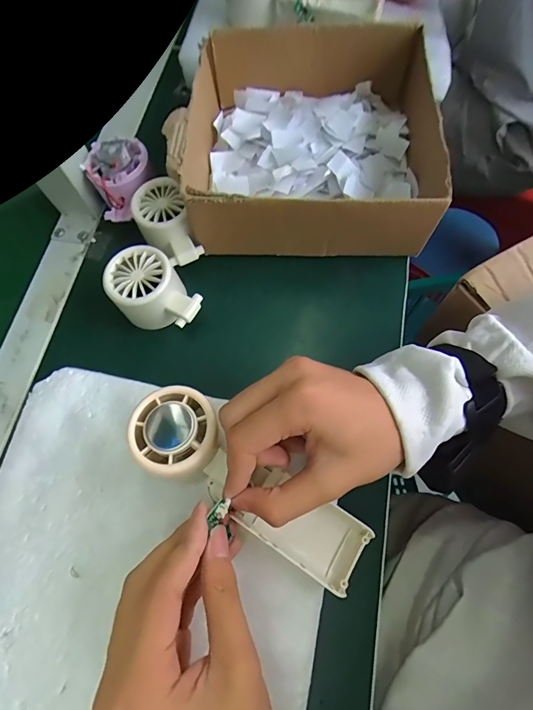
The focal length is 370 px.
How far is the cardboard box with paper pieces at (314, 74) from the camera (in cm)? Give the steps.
Edges: (182, 155), (448, 155)
Physical span ≈ 24.0 cm
Span in pixels = 448 − 182 = 266 px
Depth = focal length × physical span ÷ span in pixels = 370 × 24.0 ÷ 266 = 33.4 cm
